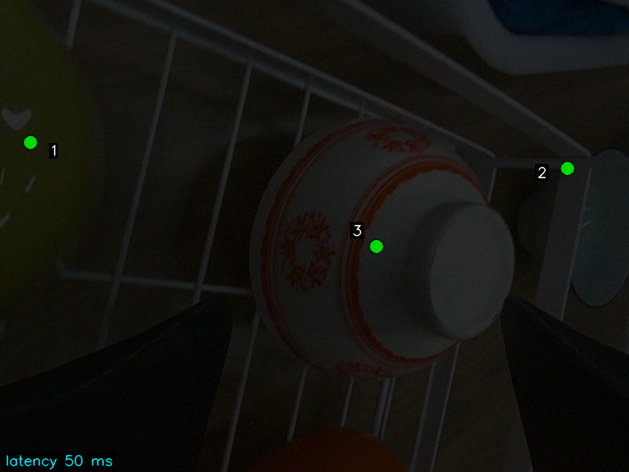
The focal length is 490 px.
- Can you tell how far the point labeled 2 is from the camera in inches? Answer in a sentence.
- From where the picture was taken, the point labeled 2 is about 8.5 inches away.
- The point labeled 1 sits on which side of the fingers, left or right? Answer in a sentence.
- The side of the gripper that the point labeled 1 is on is the left.
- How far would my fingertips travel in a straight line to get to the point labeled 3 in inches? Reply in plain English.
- Straight-line range from the fingertips to the point labeled 3: 0.8 inches.
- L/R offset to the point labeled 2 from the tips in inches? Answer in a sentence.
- I need to move sideways to line up with the point labeled 2, and the move is 3.5 inches right.
